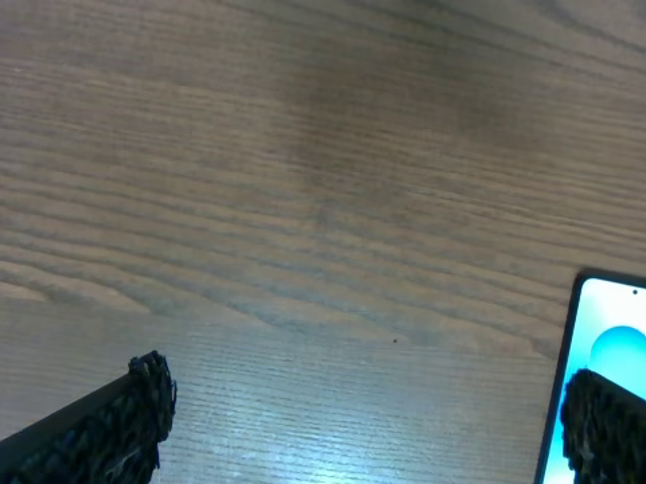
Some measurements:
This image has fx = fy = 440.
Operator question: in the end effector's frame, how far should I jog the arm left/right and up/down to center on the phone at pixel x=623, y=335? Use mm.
165 millimeters to the right, then 104 millimeters down
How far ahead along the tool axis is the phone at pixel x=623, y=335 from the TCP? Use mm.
approximately 154 millimeters
